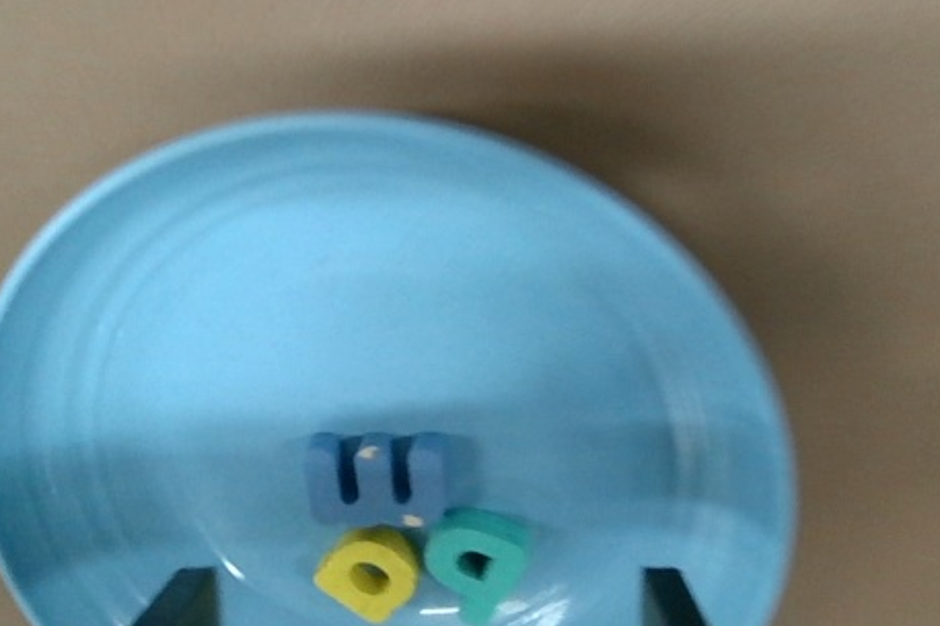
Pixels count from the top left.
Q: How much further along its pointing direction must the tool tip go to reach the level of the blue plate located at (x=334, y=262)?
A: The blue plate lies ahead of the gripper tips, along the gripper axis, by 3 cm.
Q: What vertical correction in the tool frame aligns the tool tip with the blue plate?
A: Looking through the wrist camera, the vertical separation between the gripper's forward line and the blue plate is 7 cm up.
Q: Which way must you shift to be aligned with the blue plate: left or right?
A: Compared with the jaws, the blue plate is off to the left.
